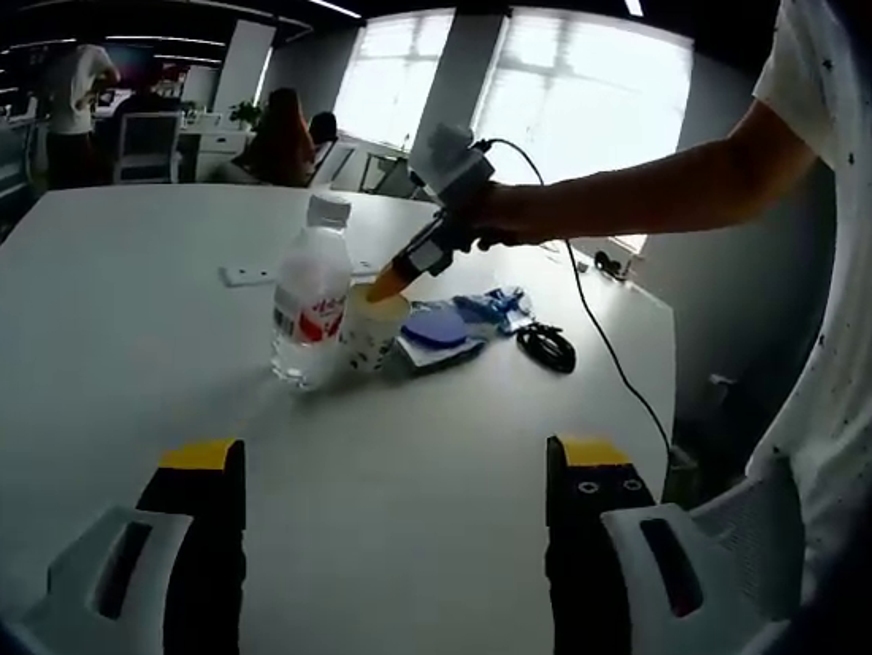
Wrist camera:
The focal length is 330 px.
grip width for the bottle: 6 cm
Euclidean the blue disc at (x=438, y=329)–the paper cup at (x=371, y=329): 17 cm
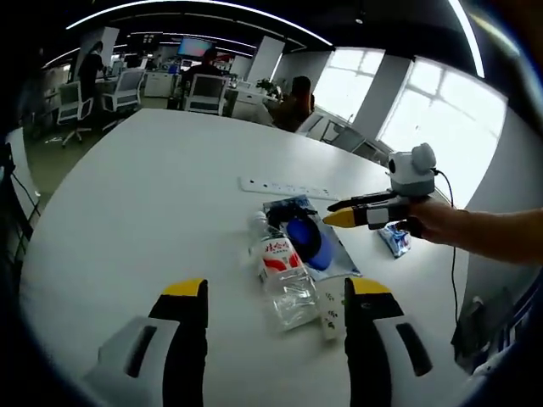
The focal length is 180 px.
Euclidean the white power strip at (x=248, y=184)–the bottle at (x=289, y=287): 27 cm
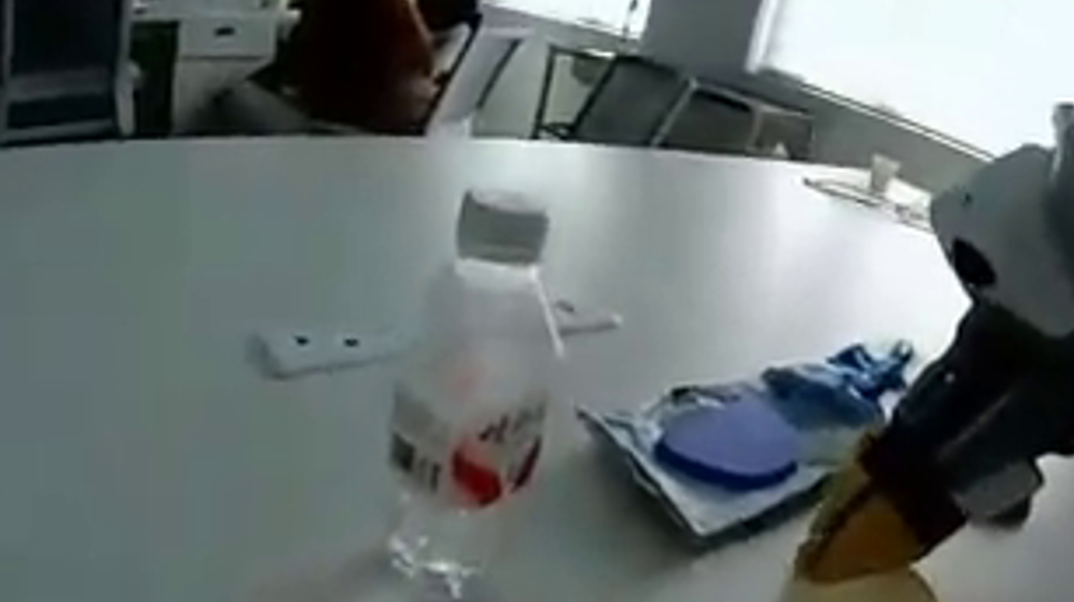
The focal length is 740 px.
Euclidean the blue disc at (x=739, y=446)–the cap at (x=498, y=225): 27 cm
